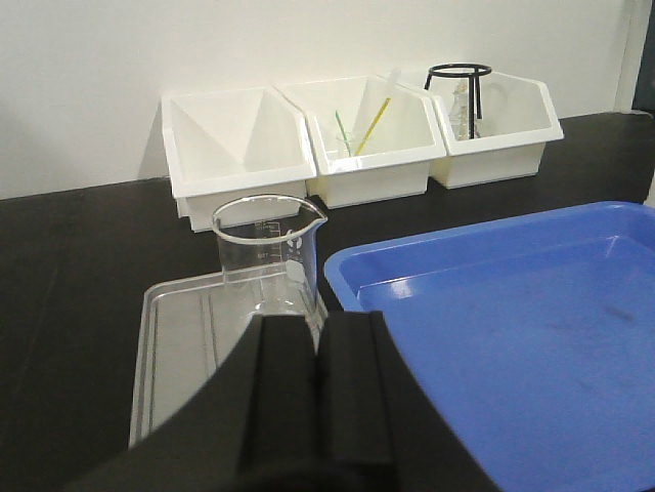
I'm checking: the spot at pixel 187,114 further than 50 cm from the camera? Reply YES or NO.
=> YES
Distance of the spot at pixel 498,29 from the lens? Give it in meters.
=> ~0.792 m
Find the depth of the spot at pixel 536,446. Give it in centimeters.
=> ~28.8 cm
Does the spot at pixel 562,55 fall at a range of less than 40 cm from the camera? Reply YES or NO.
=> NO
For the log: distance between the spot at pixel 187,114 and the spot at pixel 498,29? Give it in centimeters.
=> ~49.6 cm
